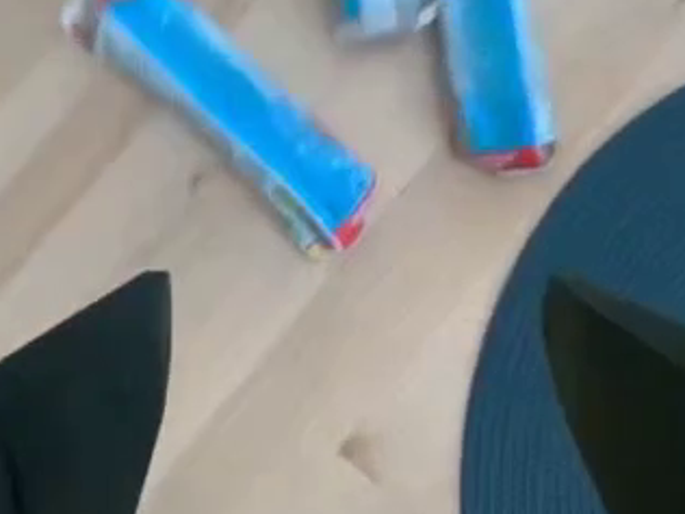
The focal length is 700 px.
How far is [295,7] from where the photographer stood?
27.2 centimetres

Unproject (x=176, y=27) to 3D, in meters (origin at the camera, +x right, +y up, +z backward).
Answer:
(-0.060, 0.083, -0.244)

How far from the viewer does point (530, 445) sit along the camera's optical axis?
0.30 m

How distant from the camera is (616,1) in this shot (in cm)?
30.1

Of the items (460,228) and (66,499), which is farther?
(460,228)

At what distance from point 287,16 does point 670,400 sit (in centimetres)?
23.0

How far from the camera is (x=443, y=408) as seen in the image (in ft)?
0.96

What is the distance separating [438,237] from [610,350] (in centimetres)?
20.0

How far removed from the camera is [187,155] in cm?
26.6

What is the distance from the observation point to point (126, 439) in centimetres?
8.7

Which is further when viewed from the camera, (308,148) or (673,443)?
(308,148)

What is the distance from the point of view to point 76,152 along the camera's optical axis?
257mm

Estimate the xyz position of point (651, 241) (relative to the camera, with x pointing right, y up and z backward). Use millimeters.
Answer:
(130, 7, -307)

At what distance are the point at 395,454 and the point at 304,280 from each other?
79mm

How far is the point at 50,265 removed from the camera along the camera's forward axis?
0.26 meters

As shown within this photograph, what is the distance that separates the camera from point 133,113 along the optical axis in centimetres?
26.1

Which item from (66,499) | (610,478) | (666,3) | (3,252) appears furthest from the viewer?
(666,3)

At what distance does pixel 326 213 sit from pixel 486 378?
99 mm

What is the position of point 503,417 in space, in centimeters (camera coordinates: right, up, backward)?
(6.5, -6.5, -29.6)

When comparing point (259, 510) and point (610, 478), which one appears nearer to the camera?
point (610, 478)

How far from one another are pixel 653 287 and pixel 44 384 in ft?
0.95

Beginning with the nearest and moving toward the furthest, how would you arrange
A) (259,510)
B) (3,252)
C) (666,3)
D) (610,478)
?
(610,478)
(3,252)
(259,510)
(666,3)

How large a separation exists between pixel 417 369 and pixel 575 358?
0.19 metres
